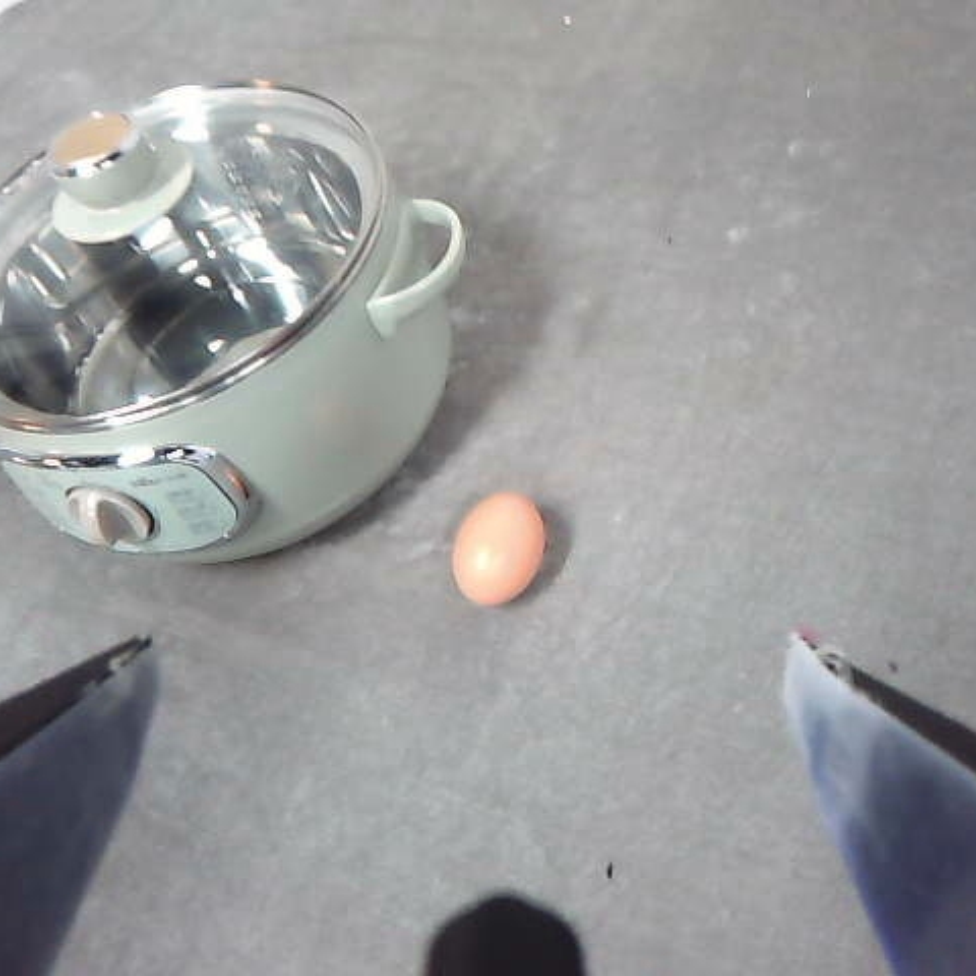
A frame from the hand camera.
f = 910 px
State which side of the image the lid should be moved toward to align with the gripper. Right
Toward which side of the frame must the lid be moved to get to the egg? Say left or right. Right
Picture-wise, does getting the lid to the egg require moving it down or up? Down
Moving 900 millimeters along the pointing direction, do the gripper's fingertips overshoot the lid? Yes
